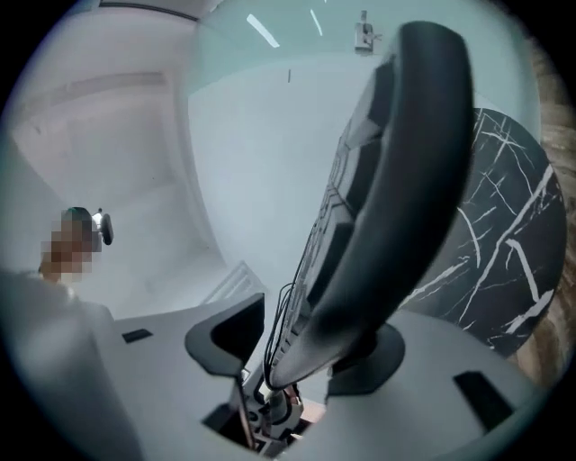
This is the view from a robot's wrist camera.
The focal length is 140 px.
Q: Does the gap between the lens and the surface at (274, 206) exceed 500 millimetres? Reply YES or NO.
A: YES.
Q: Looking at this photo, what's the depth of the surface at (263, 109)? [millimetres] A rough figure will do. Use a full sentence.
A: The surface at (263, 109) appears at a camera distance of 692 millimetres.
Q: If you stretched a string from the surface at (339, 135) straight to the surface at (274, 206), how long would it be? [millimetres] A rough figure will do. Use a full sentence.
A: Measured in 3D, the distance from the surface at (339, 135) to the surface at (274, 206) is 673 millimetres.
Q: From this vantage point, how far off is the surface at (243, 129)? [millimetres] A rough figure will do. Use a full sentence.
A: The surface at (243, 129) has a depth from the camera of 817 millimetres.
